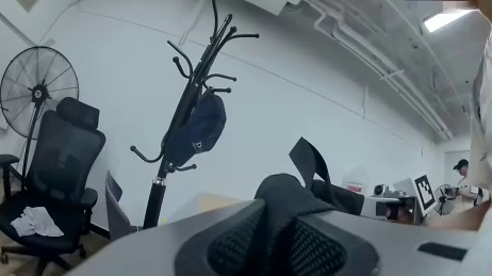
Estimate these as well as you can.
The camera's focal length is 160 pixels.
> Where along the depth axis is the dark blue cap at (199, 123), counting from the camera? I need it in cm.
The depth is 51.2 centimeters.
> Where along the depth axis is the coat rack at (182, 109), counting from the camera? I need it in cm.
The depth is 53.7 centimeters.
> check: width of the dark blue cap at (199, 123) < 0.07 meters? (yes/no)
No.
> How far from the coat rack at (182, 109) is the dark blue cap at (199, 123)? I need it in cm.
Close to 9.6 centimeters.
